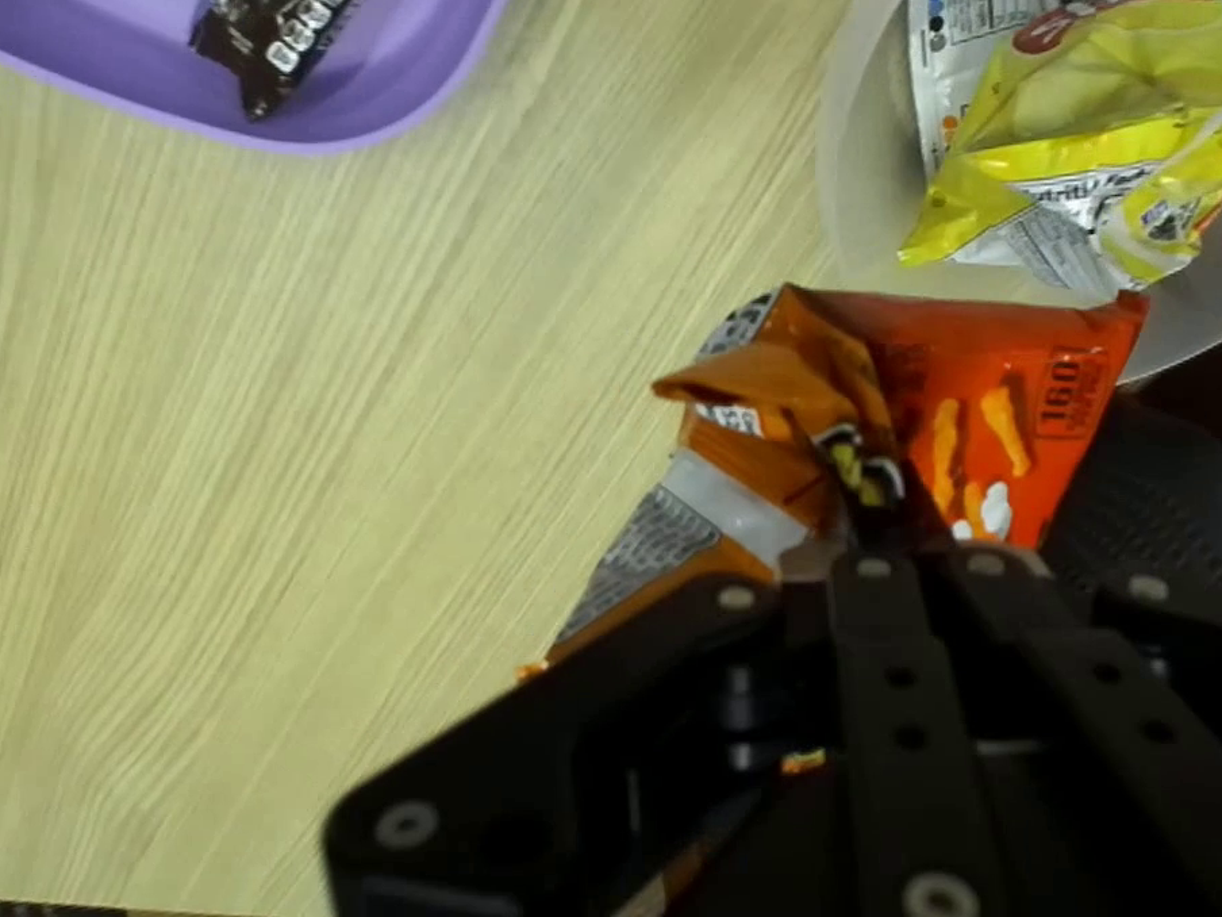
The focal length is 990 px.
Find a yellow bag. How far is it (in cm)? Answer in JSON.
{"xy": [1145, 100], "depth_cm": 25.2}
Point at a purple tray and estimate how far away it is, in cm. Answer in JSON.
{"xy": [75, 12], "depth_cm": 29.6}
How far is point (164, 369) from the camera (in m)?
0.388
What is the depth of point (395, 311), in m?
0.391
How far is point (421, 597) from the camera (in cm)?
50.1
